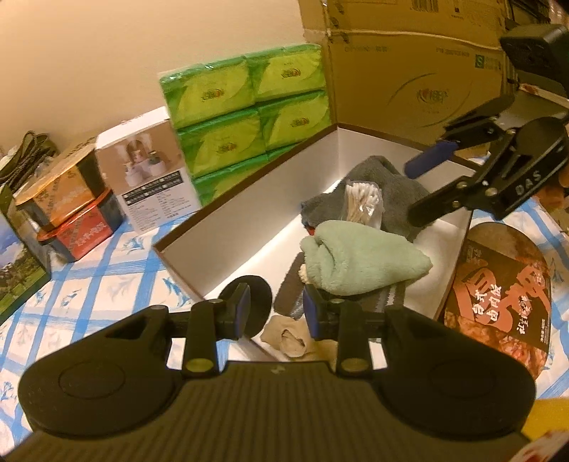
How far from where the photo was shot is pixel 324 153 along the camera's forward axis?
40.9cm

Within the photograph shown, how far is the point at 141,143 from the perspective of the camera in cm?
35.9

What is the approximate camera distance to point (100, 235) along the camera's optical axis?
0.436m

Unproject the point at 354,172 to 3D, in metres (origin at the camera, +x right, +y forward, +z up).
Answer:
(0.104, 0.349, 0.072)

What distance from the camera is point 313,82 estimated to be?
0.395m

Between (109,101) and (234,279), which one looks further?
(109,101)

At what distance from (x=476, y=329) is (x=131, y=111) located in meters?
1.151

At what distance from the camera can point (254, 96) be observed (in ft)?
1.219

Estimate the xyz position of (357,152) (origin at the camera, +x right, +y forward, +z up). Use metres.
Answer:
(0.133, 0.416, 0.120)

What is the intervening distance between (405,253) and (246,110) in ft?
0.998

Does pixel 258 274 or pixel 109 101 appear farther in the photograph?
pixel 109 101

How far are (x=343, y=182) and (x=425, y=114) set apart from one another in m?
0.243

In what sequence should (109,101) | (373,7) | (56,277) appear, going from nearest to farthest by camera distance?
(373,7), (56,277), (109,101)

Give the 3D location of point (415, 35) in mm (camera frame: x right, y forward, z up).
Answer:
(230, 314, 317)

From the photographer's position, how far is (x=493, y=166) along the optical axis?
0.120 meters

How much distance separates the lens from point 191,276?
29.5 cm

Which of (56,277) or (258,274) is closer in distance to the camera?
(258,274)

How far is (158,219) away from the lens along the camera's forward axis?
44.6 centimetres

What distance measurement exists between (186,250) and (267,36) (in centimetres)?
82.4

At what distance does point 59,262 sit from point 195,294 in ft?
1.477

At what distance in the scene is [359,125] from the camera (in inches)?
17.40

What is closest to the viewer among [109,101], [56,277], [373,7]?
[373,7]

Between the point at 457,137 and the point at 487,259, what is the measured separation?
0.422ft
